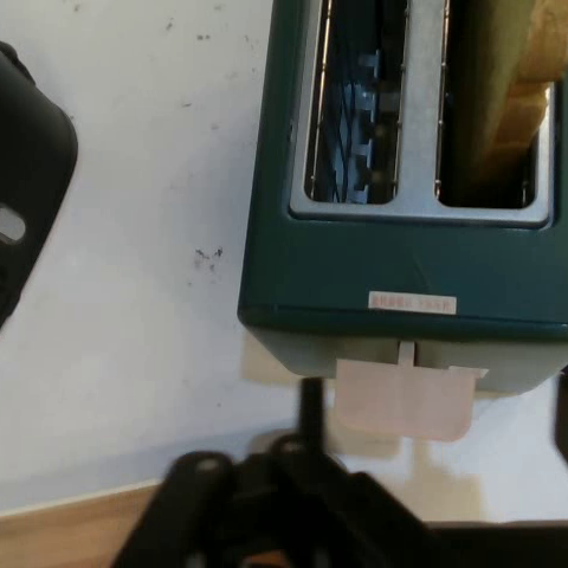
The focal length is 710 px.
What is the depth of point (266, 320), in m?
0.262
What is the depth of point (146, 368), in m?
0.425
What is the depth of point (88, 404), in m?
0.423
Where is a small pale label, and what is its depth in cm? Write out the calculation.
Location: (411, 303)
Edge pixels: (369, 299), (456, 306)
Span in the image = sqrt((456 - 369)**2 + (306 - 299)**2) = 87 px
Actual span ~ 3.0 cm
Distance from the camera = focal length * actual span / span in the image = 710 * 3.0 / 87 = 24.5 cm
